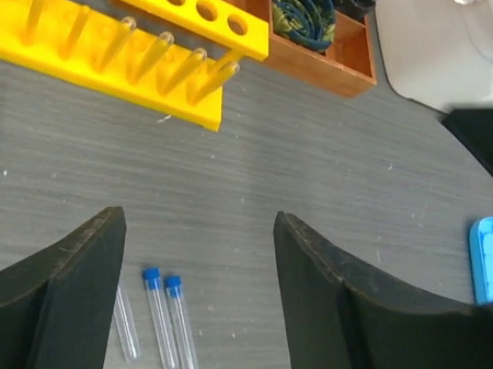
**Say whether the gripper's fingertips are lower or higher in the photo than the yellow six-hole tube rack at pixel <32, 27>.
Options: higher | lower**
lower

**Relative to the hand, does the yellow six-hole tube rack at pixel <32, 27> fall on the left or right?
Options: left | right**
left

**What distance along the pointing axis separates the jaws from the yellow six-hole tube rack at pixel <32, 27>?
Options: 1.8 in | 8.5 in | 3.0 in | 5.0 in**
8.5 in

